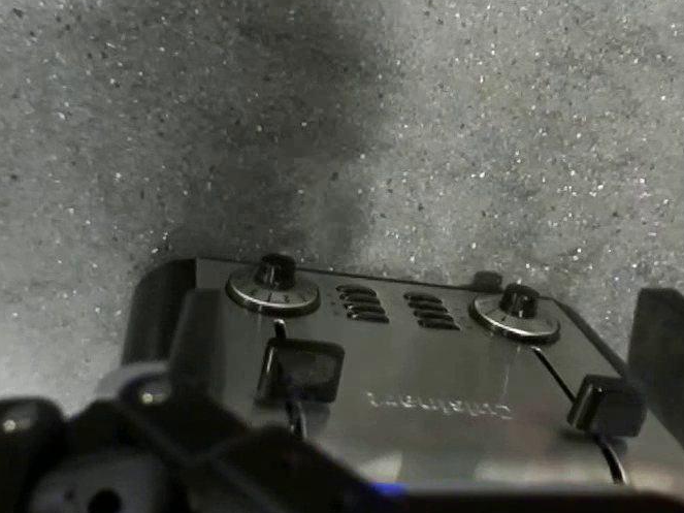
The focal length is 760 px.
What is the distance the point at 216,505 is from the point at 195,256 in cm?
34.6

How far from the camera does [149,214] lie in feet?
1.363

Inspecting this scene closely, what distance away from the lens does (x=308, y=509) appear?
0.085 m

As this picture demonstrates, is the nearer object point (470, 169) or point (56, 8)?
point (56, 8)

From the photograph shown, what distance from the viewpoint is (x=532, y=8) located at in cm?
40.1

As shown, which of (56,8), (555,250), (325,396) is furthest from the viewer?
(555,250)

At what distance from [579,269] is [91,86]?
1.015ft

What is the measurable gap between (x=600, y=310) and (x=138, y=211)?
298 millimetres

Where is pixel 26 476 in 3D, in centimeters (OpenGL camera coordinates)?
(-4.0, -2.8, -9.4)

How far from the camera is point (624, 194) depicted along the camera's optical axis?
1.520ft

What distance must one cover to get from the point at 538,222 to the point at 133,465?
385 mm

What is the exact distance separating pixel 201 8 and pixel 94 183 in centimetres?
11.0

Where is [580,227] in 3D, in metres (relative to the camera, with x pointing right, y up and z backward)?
(0.142, 0.018, -0.468)

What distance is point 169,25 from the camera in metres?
0.374

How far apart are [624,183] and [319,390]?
245 millimetres

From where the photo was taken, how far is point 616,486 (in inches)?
13.08

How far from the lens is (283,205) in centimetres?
42.7

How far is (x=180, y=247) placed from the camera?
0.427m

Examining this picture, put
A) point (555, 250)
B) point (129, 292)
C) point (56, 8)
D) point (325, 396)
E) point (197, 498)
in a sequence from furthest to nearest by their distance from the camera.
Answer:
1. point (555, 250)
2. point (129, 292)
3. point (56, 8)
4. point (325, 396)
5. point (197, 498)

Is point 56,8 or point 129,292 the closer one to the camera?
point 56,8

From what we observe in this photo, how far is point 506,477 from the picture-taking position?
1.049 feet

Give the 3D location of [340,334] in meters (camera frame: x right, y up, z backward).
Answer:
(-0.001, -0.039, -0.383)
